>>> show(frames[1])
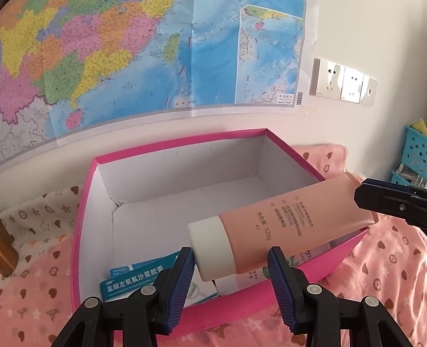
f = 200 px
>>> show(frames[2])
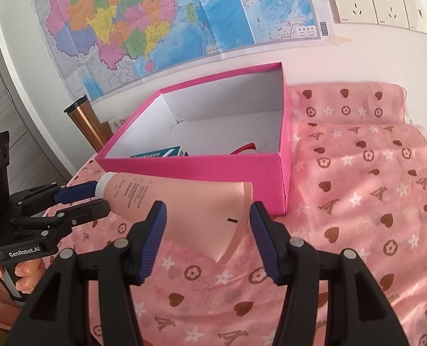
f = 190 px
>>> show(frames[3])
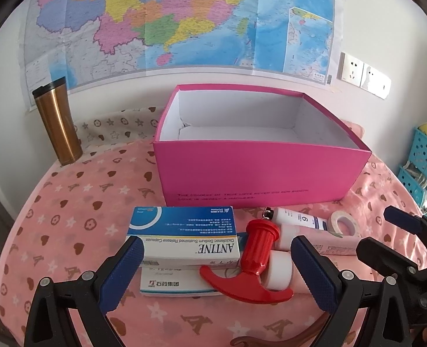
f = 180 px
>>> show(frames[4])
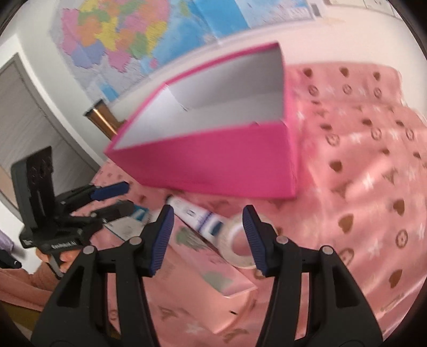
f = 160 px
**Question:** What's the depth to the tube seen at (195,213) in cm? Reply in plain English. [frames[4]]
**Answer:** The camera is 19.0 centimetres from the tube seen at (195,213).

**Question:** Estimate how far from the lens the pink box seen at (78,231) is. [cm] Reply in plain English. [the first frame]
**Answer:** 16.5 centimetres or so.

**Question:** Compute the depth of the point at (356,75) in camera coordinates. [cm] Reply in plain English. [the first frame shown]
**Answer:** Depth: 35.5 centimetres.

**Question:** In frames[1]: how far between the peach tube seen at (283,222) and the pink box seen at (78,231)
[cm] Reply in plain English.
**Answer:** Estimated: 19.2 centimetres.

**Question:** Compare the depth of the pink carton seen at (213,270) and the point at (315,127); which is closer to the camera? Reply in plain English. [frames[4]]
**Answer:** I'd say the pink carton seen at (213,270).

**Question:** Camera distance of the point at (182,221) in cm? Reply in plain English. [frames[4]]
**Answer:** I'd estimate 18.6 centimetres.

